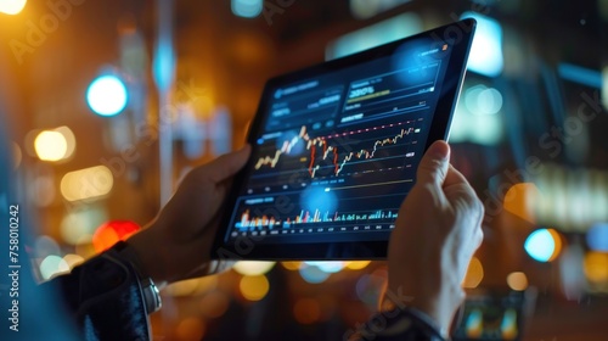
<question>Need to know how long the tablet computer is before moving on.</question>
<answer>0.270 m</answer>
